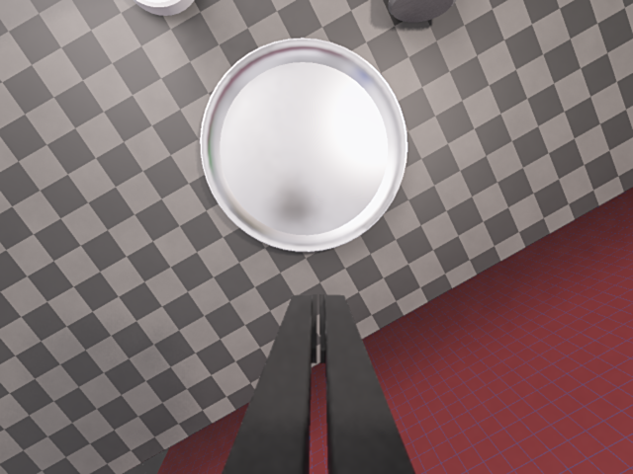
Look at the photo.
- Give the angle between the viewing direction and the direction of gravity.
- 10°
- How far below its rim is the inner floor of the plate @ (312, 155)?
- 20 mm
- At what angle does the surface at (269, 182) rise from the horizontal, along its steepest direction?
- 0°
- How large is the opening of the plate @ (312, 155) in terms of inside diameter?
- 247 mm
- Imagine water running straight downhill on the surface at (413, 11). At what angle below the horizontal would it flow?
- 90°
